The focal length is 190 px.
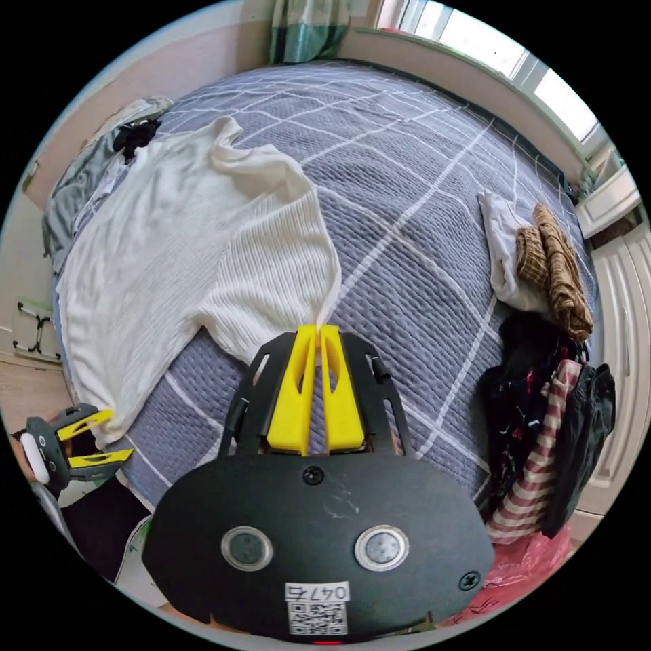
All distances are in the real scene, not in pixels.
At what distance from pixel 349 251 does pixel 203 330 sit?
0.205 m

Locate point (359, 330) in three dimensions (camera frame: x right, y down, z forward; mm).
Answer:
(36, 2, 209)

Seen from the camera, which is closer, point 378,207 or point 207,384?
point 207,384

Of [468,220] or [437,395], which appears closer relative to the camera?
[437,395]

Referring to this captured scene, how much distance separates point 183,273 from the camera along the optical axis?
0.206m

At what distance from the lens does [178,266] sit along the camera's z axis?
0.678ft

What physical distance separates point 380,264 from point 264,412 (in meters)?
0.215

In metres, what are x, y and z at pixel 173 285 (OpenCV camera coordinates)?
(-0.208, -0.059, 0.202)

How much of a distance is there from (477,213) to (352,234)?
0.276 metres

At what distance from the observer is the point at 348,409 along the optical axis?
69mm

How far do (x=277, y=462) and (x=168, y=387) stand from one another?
0.238 meters

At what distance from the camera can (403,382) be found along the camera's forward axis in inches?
7.92

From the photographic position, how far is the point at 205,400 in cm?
18.9

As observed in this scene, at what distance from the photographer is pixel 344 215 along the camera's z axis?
0.761ft

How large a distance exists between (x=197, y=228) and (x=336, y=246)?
20.7cm

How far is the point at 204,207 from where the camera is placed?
0.222m

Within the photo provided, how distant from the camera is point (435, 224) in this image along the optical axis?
0.230 m

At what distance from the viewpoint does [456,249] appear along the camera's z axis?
233mm

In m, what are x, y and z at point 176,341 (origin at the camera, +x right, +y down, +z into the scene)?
(-0.188, 0.016, 0.192)

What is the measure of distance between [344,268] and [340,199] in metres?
0.115
